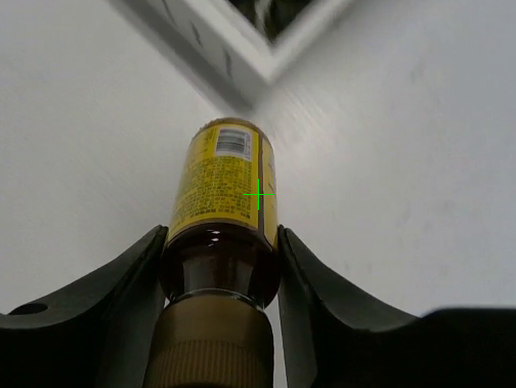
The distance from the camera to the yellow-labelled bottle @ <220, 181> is six inches.
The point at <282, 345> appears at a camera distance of fifteen inches.
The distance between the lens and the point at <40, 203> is fourteen inches.
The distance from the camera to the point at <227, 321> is four inches.
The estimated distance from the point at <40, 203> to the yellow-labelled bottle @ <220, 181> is eleven inches.
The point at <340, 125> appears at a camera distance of fourteen inches.
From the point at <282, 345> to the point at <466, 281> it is seven inches.
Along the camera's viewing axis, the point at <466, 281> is fifteen inches out.
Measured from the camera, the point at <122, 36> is fourteen inches away.
